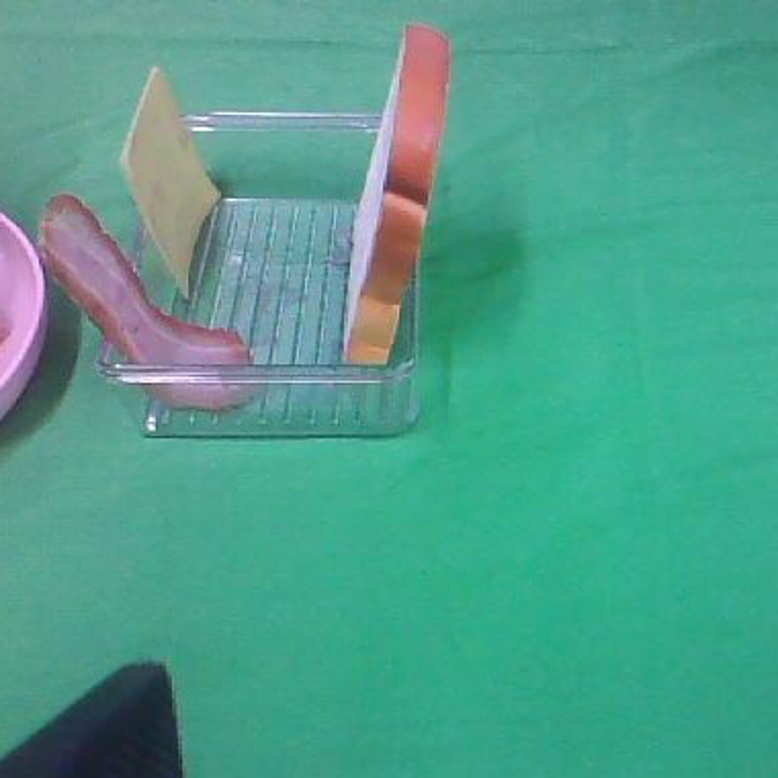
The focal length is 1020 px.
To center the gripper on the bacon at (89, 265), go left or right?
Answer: Left
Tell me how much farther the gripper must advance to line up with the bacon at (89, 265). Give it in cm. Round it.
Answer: ~33 centimeters
